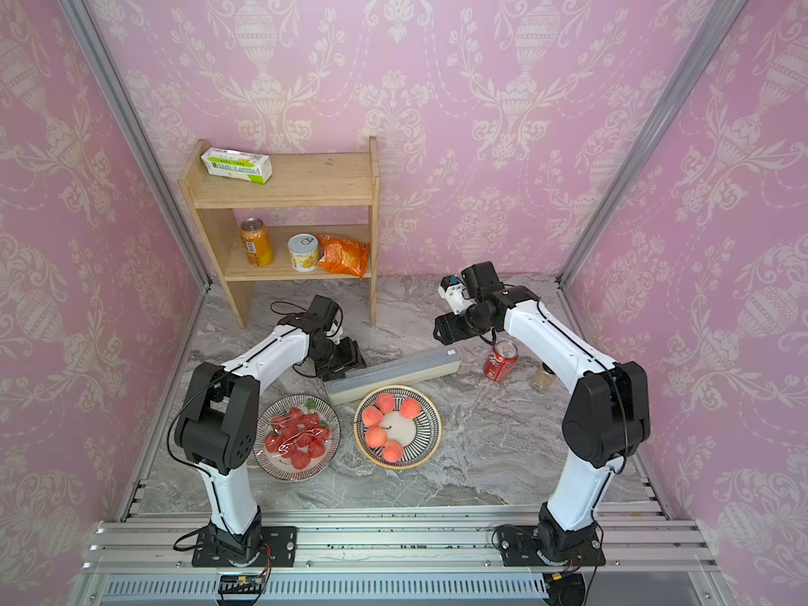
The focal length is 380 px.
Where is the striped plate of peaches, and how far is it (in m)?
(398, 427), 0.906 m
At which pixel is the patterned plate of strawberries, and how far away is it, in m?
(303, 438), 0.852 m
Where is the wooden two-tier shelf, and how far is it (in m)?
(335, 180), 0.834 m
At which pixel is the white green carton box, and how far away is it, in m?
(258, 167), 0.790 m
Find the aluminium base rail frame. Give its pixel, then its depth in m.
(404, 555), 0.747 m
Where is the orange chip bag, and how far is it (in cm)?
(339, 257), 92.2 cm
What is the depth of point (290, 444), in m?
0.84
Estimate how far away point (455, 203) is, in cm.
104.9
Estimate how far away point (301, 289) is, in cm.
121.2
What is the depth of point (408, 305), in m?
1.17
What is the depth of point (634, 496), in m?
0.81
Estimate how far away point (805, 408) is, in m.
0.59
